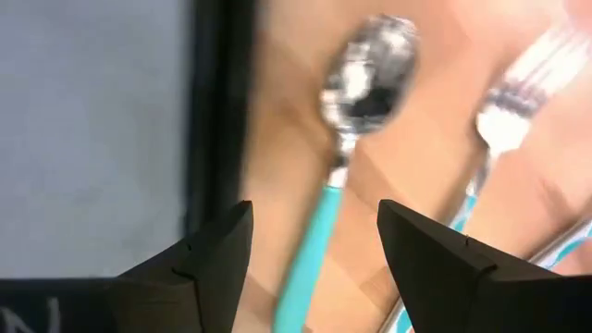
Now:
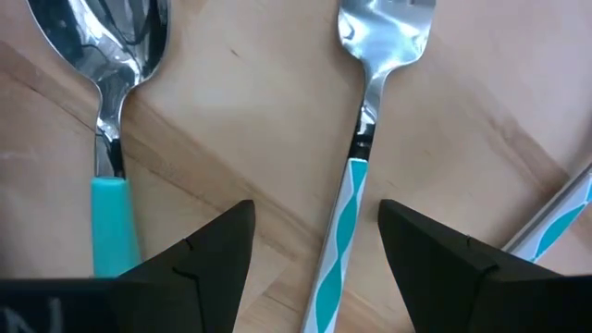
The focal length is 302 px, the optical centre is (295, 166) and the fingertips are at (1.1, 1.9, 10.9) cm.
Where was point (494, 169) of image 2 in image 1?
[538, 210]
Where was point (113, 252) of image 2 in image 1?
[319, 231]
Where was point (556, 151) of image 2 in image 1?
[575, 203]
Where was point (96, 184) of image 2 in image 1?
[328, 190]
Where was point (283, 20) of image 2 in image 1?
[447, 114]
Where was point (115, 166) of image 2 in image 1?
[338, 179]
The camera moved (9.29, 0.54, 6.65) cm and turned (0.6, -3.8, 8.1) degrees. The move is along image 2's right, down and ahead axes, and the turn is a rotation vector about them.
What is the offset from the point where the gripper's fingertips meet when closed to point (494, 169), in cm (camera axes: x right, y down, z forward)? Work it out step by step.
Same point in image 1: (538, 210)
Lens distortion: small
Without the rotation = (538, 210) rotated by (-0.6, 3.8, -8.1) degrees = (577, 178)
Parallax in x = 577 - 494 = 83 px
Pixels from centre = 577 - 295 = 282 px
Depth = (focal length * move right - pixels from centre * move ahead) / parallax = (302 * 9.29 - 282 * 6.65) / 83 = (2805.58 - 1875.3) / 83 = 930.28 / 83 = 11.2 cm
Right of the camera = (x - centre x) * depth / focal length = (494 - 295) * 11.2 / 302 = 7.4 cm
Down from the camera = (y - centre y) * depth / focal length = (169 - 166) * 11.2 / 302 = 0.1 cm
From the fingertips = (right, down, depth) - fingertips = (7.4, 0.1, 11.2) - (1.1, 1.9, 10.9) = (6.3, -1.8, 0.3) cm
Between the fingers? no
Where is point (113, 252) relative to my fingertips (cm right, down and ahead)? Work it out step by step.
Same point in image 1: (319, 231)
Lens distortion: small
Without the rotation = (319, 231) rotated by (-0.6, 3.8, -8.1) degrees = (349, 229)
Parallax in x = 349 - 113 = 236 px
Pixels from centre = 349 - 295 = 54 px
Depth = (focal length * move right - pixels from centre * move ahead) / parallax = (302 * 9.29 - 54 * 6.65) / 236 = (2805.58 - 359.1) / 236 = 2446.48 / 236 = 10.4 cm
Right of the camera = (x - centre x) * depth / focal length = (113 - 295) * 10.4 / 302 = -6.3 cm
Down from the camera = (y - centre y) * depth / focal length = (252 - 166) * 10.4 / 302 = 3.0 cm
From the fingertips = (right, down, depth) - fingertips = (-6.3, 3.0, 10.4) - (1.1, 1.9, 10.9) = (-7.4, 1.1, -0.5) cm
Between the fingers? no
